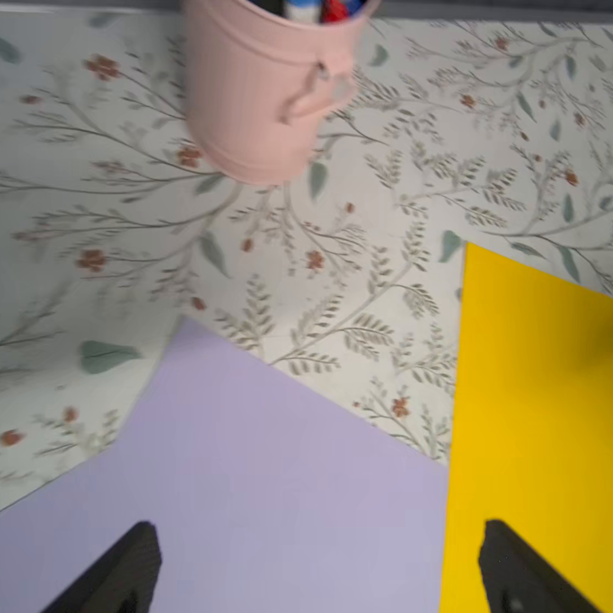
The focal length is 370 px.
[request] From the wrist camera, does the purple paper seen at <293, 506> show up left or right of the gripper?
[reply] The purple paper seen at <293, 506>? left.
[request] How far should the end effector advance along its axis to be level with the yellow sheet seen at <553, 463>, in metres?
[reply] Approx. 0.147 metres.
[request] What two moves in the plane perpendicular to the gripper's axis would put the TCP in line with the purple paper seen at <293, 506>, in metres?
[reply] Move the gripper 0.013 metres left and 0.103 metres down.
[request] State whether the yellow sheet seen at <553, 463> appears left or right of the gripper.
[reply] That's right.
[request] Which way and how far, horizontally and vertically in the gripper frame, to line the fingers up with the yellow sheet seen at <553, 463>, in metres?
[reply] The sideways and vertical offset from the gripper's axis to the yellow sheet seen at <553, 463> is 0.184 metres right and 0.128 metres down.
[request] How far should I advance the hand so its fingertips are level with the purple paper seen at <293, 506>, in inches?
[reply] 3.6 inches.
